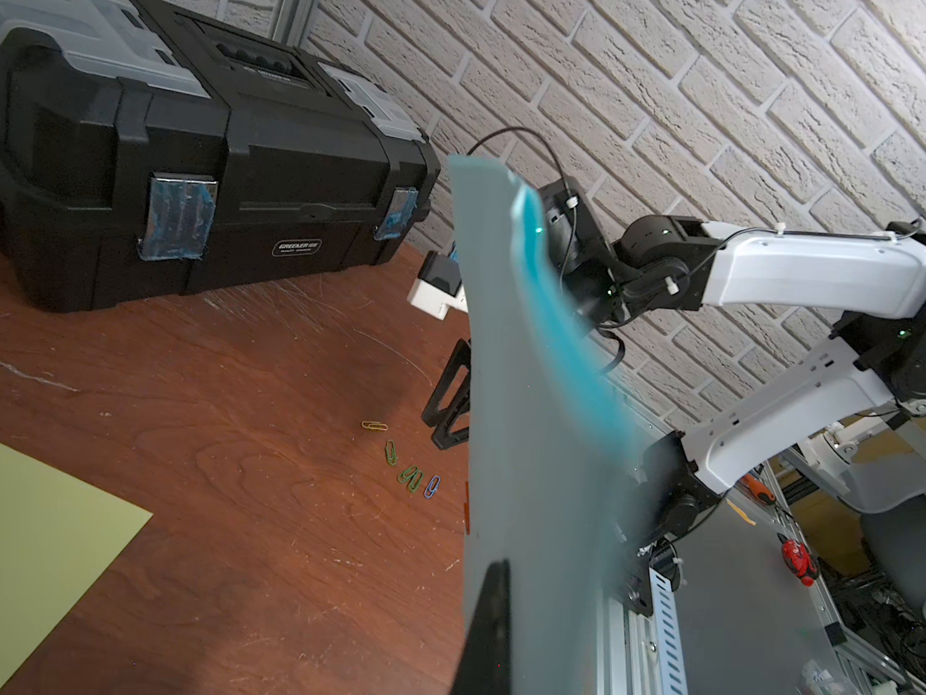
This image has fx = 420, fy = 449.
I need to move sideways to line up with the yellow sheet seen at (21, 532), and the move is 29 cm left.
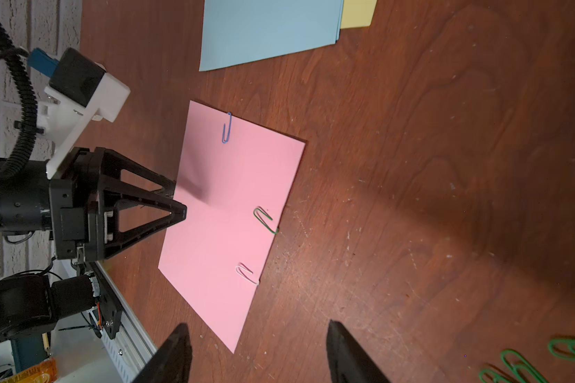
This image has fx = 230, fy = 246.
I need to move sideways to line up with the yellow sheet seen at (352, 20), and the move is 6 cm right.
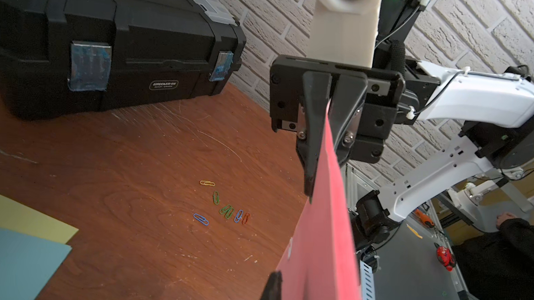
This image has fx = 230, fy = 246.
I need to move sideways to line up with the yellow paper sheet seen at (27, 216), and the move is 32 cm left.
